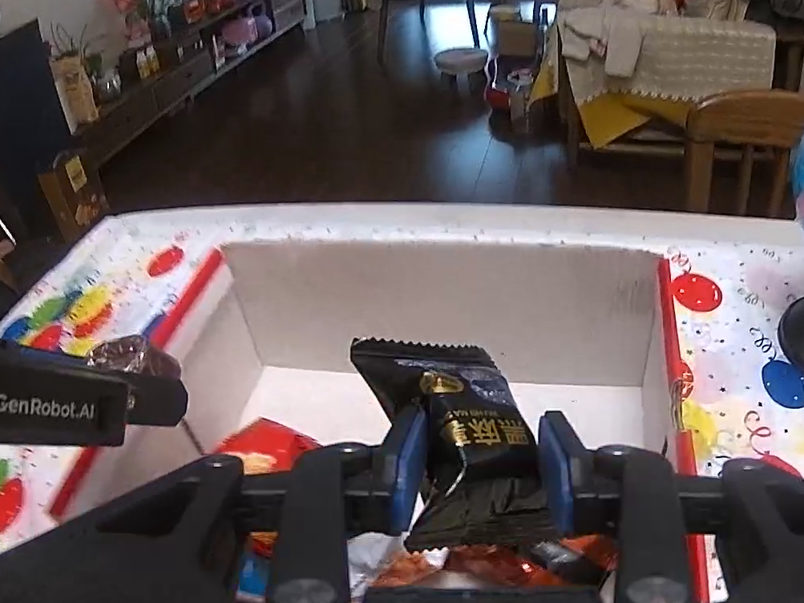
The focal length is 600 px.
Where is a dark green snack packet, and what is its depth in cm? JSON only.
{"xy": [485, 495], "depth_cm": 13.0}
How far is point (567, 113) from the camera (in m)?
1.941
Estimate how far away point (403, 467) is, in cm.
10.1
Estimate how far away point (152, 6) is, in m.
2.651
